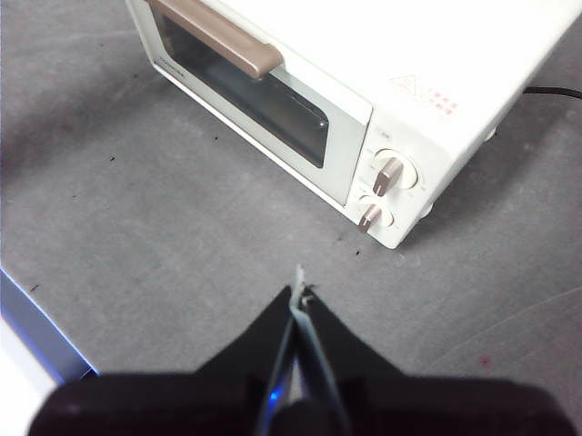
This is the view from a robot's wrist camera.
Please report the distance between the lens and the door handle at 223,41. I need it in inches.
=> 11.7
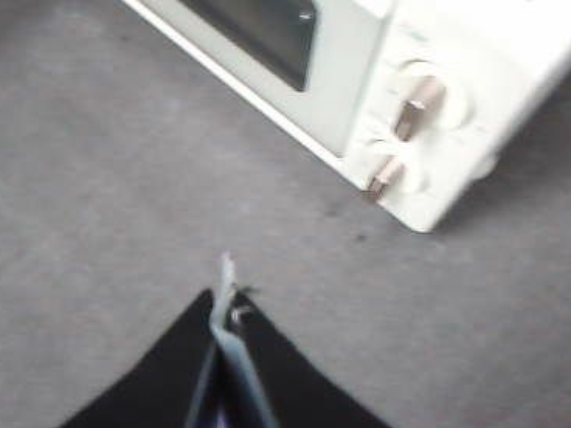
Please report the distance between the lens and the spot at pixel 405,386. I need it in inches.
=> 16.2
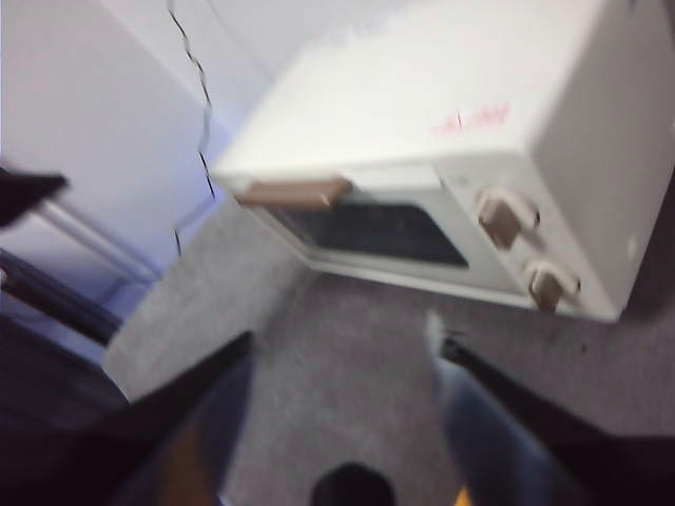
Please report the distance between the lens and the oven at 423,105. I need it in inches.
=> 12.3
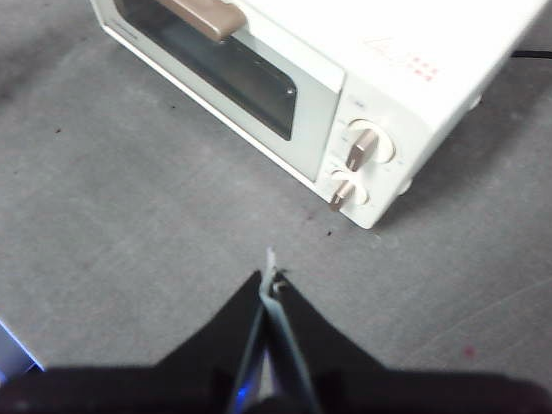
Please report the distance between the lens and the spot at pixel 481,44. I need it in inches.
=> 10.9
